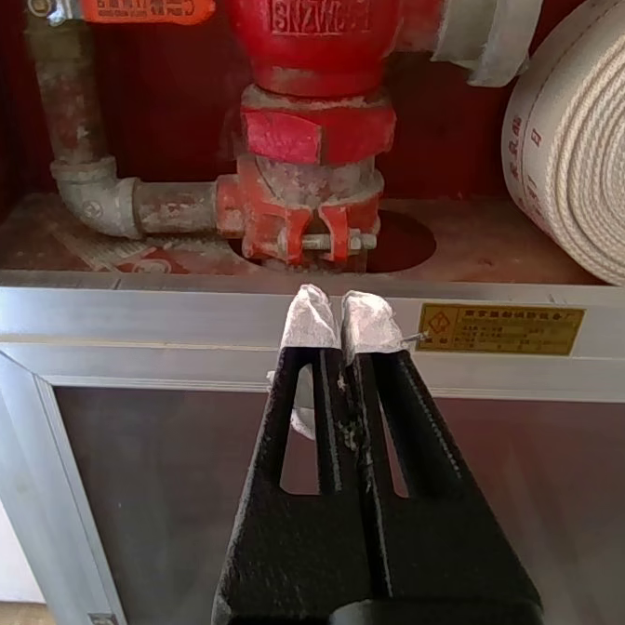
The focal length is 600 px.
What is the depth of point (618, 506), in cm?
44.4
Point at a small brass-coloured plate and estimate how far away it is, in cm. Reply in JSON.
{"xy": [505, 329], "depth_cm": 35.2}
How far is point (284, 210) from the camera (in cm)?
36.9
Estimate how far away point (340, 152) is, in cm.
34.3
